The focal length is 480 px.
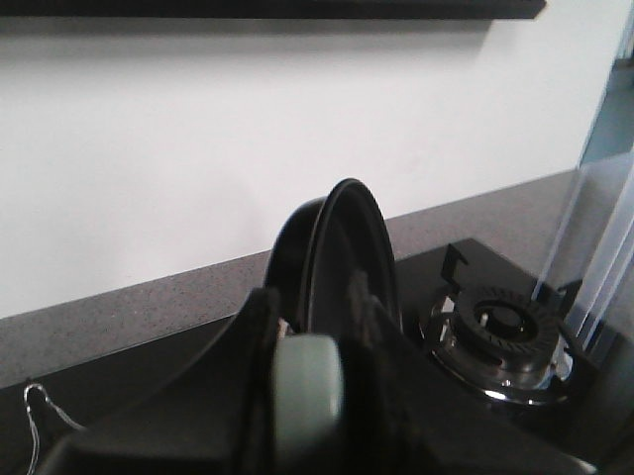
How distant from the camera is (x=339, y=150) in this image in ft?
2.166

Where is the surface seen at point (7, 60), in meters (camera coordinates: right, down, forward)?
(-0.256, -0.127, 0.403)

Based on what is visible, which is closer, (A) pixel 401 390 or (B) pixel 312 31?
(A) pixel 401 390

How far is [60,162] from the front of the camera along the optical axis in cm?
46.6

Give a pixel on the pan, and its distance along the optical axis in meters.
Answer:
(348, 257), 0.263 meters

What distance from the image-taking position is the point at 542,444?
6.4cm

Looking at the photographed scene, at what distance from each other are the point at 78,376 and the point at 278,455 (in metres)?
0.445

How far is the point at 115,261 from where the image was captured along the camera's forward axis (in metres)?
0.551

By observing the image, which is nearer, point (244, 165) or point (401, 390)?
point (401, 390)

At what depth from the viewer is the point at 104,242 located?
53.3 cm

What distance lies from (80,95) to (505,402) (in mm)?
493

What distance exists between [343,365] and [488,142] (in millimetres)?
813

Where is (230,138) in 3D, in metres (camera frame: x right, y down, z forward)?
(-0.100, -0.089, 0.557)

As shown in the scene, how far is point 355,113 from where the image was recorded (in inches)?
25.31

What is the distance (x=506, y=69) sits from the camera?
77.6 centimetres

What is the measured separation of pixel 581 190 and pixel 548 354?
599 millimetres

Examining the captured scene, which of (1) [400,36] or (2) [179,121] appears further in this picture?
(1) [400,36]

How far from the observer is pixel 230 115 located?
0.543m
